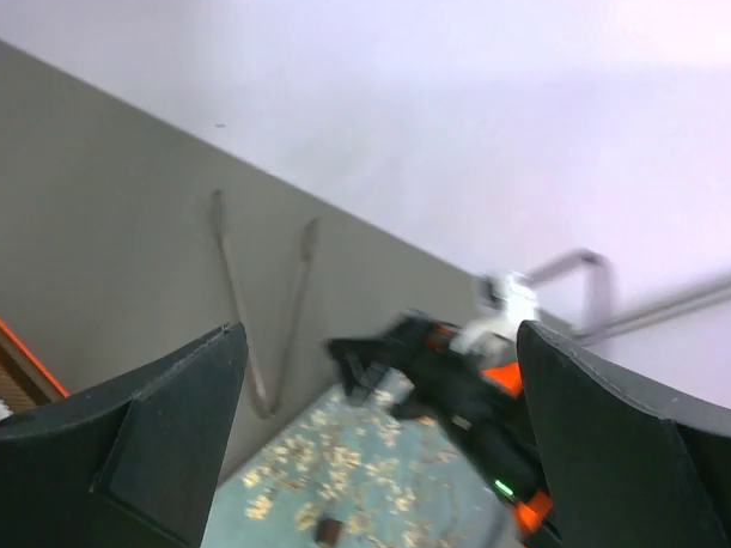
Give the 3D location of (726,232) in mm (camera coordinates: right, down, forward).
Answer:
(566, -65, 709)

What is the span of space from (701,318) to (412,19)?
773 millimetres

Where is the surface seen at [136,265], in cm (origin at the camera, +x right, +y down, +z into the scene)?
(-24.3, -1.0, 50.0)

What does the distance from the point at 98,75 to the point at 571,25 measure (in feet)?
1.726

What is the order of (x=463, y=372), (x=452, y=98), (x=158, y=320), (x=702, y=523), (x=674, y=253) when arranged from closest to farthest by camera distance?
(x=702, y=523), (x=463, y=372), (x=158, y=320), (x=452, y=98), (x=674, y=253)

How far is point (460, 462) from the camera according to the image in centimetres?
64.9

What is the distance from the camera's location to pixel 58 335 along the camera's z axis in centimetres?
43.1

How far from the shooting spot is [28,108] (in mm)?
500

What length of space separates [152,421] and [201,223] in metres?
0.508

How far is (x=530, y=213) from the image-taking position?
2.317 feet

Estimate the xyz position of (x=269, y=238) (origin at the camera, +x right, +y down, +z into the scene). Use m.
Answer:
(-0.125, -0.046, 0.616)

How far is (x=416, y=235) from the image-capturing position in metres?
0.772

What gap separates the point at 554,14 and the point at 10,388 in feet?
1.932

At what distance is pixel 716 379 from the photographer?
793mm

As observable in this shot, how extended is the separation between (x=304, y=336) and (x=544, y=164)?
38.9 cm

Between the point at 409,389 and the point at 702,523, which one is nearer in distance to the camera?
the point at 702,523

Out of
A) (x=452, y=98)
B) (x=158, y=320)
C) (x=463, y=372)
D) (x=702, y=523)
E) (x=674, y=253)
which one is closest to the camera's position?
(x=702, y=523)

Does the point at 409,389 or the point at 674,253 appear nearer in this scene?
the point at 409,389

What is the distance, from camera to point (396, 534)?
1.790 ft

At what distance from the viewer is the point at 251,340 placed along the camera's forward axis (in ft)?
1.777

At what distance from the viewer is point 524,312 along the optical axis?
0.378 metres

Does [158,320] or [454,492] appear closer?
[158,320]

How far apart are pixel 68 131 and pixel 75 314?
21.3cm
